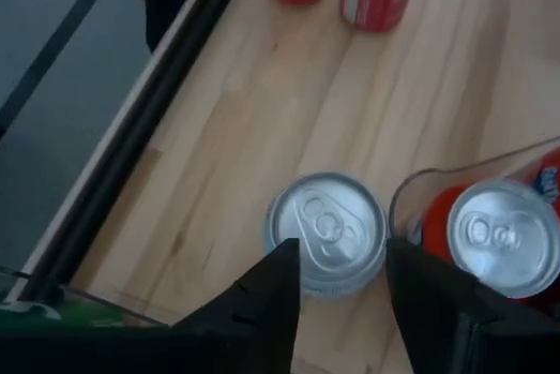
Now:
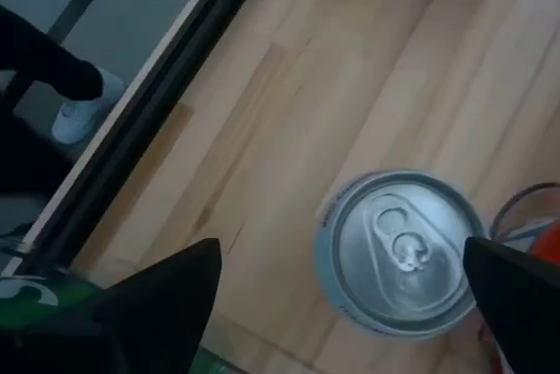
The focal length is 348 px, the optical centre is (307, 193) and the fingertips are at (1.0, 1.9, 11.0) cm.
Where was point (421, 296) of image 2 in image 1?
[341, 258]
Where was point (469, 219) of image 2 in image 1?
[368, 199]
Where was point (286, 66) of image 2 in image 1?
[236, 109]
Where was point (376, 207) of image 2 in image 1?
[302, 198]
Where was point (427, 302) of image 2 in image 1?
[347, 262]
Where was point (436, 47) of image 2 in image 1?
[359, 77]
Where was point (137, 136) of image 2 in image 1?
[115, 177]
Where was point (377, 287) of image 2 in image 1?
[309, 256]
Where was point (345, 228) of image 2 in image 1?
[281, 217]
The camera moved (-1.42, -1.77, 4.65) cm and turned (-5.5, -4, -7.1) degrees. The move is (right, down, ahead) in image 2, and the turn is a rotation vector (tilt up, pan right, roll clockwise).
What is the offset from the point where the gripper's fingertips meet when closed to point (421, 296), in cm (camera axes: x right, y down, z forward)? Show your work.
Match in image 1: (341, 258)
Lens distortion: small
Without the rotation = (341, 258) rotated by (5.5, 4, 7.1) degrees = (359, 230)
Shift in y = 230 − 296 = -66 px
Pixels from centre = 230 − 193 = 37 px
Depth = (focal length × move down − pixels from centre × move ahead) ÷ shift = (348 × (-1.77) − 37 × 4.65) ÷ (-66) = (-615.96 − 172.05) ÷ (-66) = -788.01 ÷ (-66) = 11.9 cm
Right of the camera = (x − centre x) × depth ÷ focal length = (421 − 307) × 11.9 ÷ 348 = 3.9 cm
Down from the camera = (y − centre y) × depth ÷ focal length = (296 − 193) × 11.9 ÷ 348 = 3.5 cm
From the fingertips = (right, down, depth) − fingertips = (3.9, 3.5, 11.9) − (1.0, 1.9, 11.0) = (2.9, 1.6, 0.9) cm
Between the fingers? no
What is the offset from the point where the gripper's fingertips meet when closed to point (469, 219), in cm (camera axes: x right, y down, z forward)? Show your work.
Match in image 1: (368, 199)
Lens distortion: small
Without the rotation = (368, 199) rotated by (5.5, 4, 7.1) degrees = (394, 175)
Shift in x = 394 − 469 = -75 px
Pixels from centre = 394 − 307 = 87 px
Depth = (focal length × move right − pixels from centre × move ahead) ÷ shift = (348 × (-1.42) − 87 × 4.65) ÷ (-75) = (-494.16 − 404.55) ÷ (-75) = -898.71 ÷ (-75) = 12.0 cm
Right of the camera = (x − centre x) × depth ÷ focal length = (469 − 307) × 12.0 ÷ 348 = 5.6 cm
Down from the camera = (y − centre y) × depth ÷ focal length = (219 − 193) × 12.0 ÷ 348 = 0.9 cm
From the fingertips = (right, down, depth) − fingertips = (5.6, 0.9, 12.0) − (1.0, 1.9, 11.0) = (4.6, -1.0, 1.0) cm
Between the fingers? maybe
